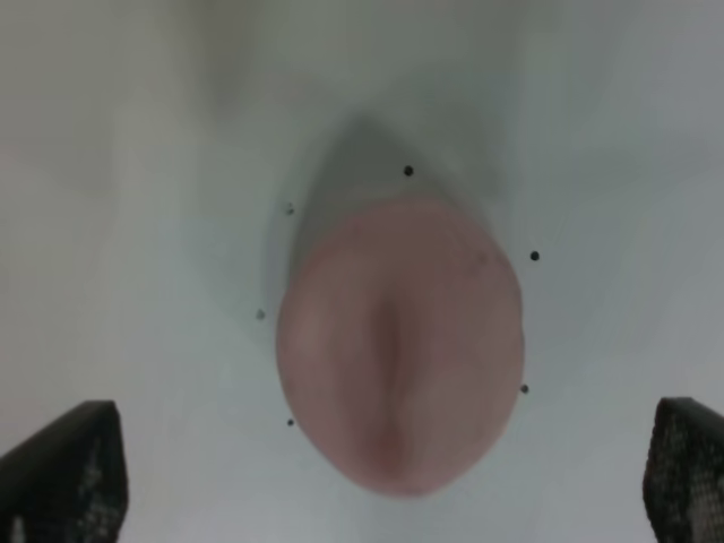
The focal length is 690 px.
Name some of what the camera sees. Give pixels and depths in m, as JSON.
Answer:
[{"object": "peach", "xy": [402, 345], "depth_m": 0.155}]

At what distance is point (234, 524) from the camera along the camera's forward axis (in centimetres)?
20.5

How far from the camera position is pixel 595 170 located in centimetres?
18.2

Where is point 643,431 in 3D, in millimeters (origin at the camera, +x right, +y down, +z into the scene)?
(80, 46, 199)

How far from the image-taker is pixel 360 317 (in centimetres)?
15.7

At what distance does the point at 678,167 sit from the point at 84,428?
15.6 cm

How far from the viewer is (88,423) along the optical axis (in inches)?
3.92

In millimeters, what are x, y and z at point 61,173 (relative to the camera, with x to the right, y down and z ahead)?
(-79, -26, 180)

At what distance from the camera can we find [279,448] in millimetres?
199

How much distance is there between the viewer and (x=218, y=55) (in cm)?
17.4

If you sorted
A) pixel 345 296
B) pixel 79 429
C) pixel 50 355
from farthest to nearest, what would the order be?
pixel 50 355, pixel 345 296, pixel 79 429

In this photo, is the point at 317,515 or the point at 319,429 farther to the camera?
the point at 317,515

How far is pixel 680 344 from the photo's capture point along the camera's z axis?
193 millimetres

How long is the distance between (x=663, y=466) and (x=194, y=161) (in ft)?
0.43

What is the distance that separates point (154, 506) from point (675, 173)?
0.17 meters

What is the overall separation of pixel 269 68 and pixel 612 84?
0.09m

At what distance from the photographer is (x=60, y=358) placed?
0.19m

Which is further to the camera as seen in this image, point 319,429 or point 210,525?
point 210,525
